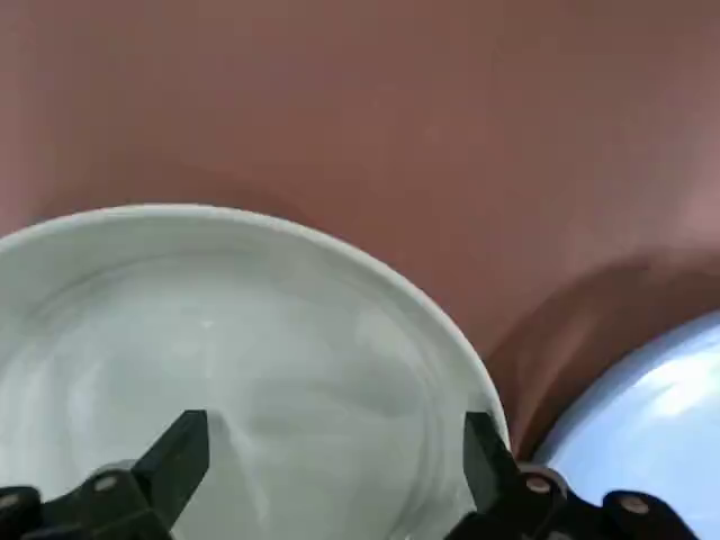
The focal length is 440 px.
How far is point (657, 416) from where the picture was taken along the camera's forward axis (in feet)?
0.54

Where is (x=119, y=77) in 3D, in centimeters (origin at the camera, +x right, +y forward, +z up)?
(-6.7, 11.9, 5.5)

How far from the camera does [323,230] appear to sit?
0.14 m

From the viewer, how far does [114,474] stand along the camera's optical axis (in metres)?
0.10

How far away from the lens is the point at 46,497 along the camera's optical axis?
0.15 metres

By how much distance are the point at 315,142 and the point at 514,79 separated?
62 millimetres

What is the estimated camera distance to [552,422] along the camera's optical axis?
0.561 ft

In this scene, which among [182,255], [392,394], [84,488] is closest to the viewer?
[84,488]

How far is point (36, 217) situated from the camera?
12.8 centimetres

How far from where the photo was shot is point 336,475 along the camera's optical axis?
162 millimetres

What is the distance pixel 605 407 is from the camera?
0.508 feet

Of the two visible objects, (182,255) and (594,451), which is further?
(594,451)

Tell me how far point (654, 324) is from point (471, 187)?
9.0 cm

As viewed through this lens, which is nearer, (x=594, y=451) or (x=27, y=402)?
(x=27, y=402)

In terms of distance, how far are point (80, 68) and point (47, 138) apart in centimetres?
2.2

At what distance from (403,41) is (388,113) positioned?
0.02 m

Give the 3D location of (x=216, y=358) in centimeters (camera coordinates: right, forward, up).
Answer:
(-4.9, 14.6, -2.8)
